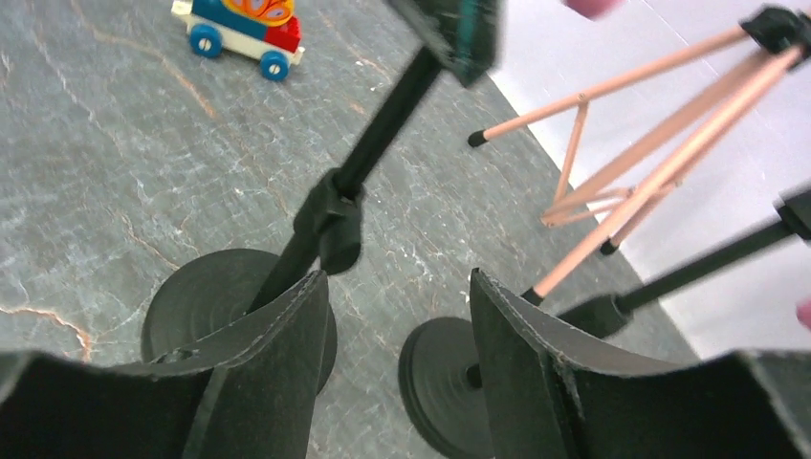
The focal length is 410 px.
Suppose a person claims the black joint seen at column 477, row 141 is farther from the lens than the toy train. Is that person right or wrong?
right
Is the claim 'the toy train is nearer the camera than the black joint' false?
no
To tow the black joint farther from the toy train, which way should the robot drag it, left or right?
right
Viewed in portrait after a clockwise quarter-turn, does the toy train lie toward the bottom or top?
top
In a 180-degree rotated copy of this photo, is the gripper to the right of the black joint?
yes
